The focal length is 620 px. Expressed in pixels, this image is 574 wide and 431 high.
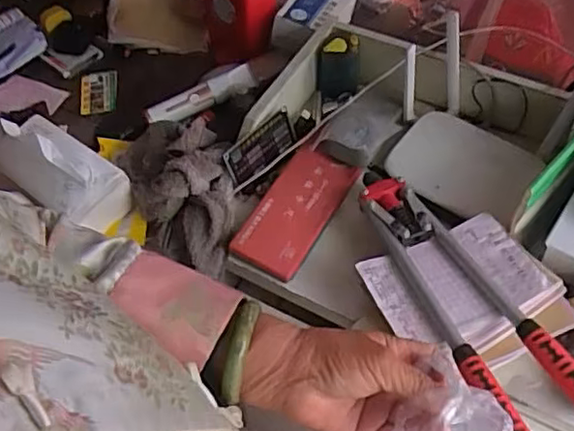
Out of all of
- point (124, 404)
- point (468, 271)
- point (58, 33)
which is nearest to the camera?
point (124, 404)

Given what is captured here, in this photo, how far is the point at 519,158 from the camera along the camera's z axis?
79.2cm

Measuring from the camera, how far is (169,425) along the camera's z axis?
0.930ft

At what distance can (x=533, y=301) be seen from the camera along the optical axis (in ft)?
2.112

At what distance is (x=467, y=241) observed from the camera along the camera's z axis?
70.4 centimetres

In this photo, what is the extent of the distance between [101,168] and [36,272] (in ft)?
1.542

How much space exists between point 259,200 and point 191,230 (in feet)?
0.341

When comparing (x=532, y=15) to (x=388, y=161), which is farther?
(x=532, y=15)

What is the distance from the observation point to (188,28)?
1.008 metres

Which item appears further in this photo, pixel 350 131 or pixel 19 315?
pixel 350 131

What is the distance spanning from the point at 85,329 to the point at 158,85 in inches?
26.71

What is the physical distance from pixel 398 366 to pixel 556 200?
430mm

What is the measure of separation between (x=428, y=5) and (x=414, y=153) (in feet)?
4.391

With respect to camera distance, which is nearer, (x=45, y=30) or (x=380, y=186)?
(x=380, y=186)

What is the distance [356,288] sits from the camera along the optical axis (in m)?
0.711

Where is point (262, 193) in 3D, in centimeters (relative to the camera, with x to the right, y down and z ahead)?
(-3.1, -2.9, 81.7)

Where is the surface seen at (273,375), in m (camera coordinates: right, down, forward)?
(-0.009, 0.109, 0.424)

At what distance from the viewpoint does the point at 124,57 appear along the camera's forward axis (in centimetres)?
99.4

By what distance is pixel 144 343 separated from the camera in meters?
0.313

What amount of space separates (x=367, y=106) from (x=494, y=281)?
309 millimetres

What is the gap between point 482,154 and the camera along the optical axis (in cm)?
81.6

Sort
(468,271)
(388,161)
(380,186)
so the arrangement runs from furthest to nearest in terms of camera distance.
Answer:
(388,161)
(380,186)
(468,271)

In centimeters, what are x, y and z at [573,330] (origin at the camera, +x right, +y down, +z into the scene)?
(30.2, 12.1, 64.9)
